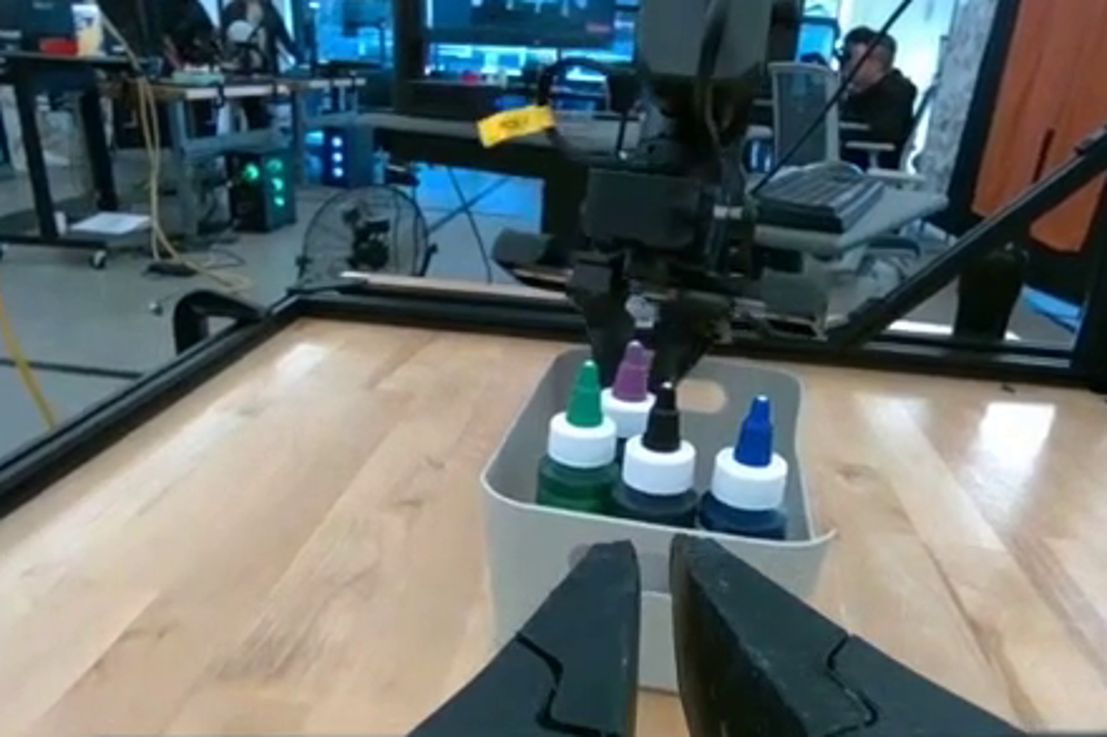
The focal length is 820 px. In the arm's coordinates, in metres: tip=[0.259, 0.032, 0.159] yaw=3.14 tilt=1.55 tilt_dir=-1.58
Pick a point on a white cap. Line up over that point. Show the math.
White cap: at (748, 486)
Where the gripper would land: below the image
Offset right in the image ≈ 0.061 m
Offset up in the image ≈ 0.180 m
Image right, in the arm's axes = (cos(yaw), sin(yaw)) = (cos(3.14), sin(3.14)) = (-1.000, 0.002)
Image up, in the arm's axes = (-sin(yaw), cos(yaw)) = (-0.002, -1.000)
Move = offset right × image right + offset up × image up = 0.061 × (-1.000, 0.002) + 0.180 × (-0.002, -1.000) = (-0.061, -0.180) m
Goal = tip + move = (0.259, 0.032) + (-0.061, -0.180) = (0.198, -0.148) m
Distance to move = √((-0.061)² + (-0.180)²) = 0.190 m
Lined up before the move (within 0.02 m)? 0.190 ≥ 0.02, so no
